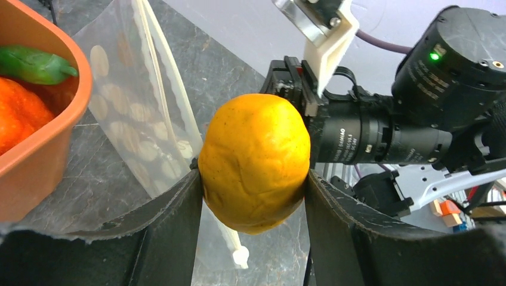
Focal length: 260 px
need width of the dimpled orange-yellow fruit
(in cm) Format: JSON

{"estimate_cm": 5.3}

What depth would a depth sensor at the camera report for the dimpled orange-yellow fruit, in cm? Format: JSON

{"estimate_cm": 11.1}

